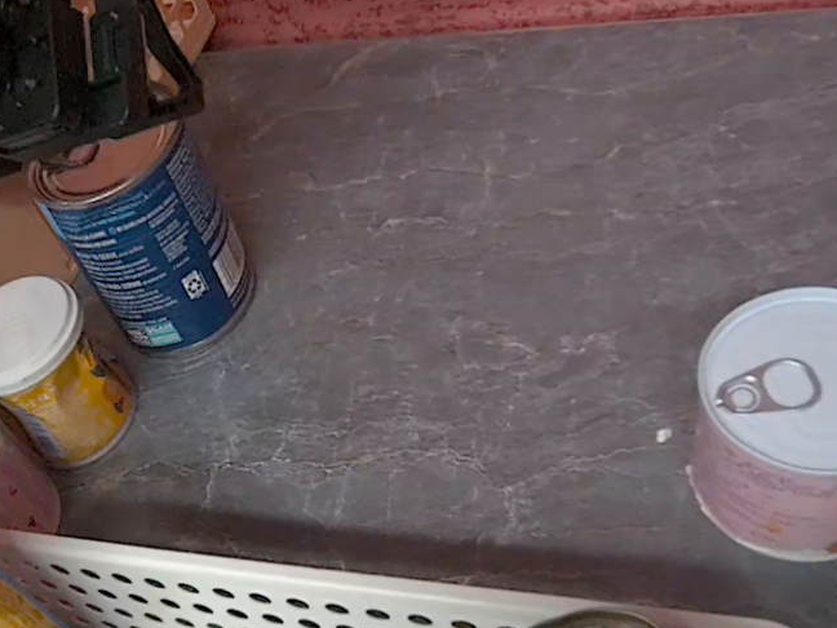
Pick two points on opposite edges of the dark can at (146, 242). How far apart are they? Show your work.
Real size ≈ 7.8 cm
Opposite edges: (85, 275), (221, 203)
Size in pixels = √((221 − 85)² + (275 − 203)²) = 154 px
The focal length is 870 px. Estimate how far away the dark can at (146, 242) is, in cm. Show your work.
Depth = focal length × real size ÷ size in pixels = 870 × 7.8 ÷ 154 = 44.1 cm
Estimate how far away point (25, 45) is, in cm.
35.0
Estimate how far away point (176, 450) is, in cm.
45.7
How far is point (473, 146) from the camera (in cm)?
51.6
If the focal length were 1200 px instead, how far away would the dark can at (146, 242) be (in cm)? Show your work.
Depth = focal length × real size ÷ size in pixels = 1200 × 7.8 ÷ 154 = 60.8 cm
